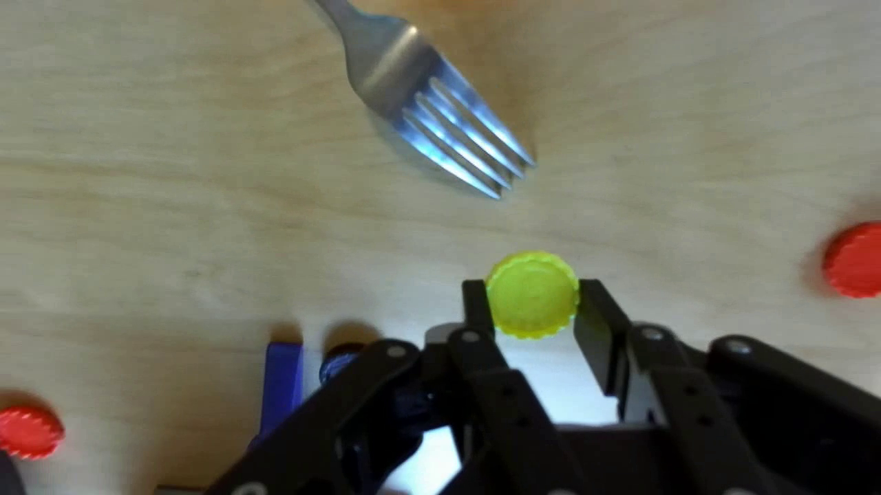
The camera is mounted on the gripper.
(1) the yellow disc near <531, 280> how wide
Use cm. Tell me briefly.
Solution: Approximately 2.8 cm.
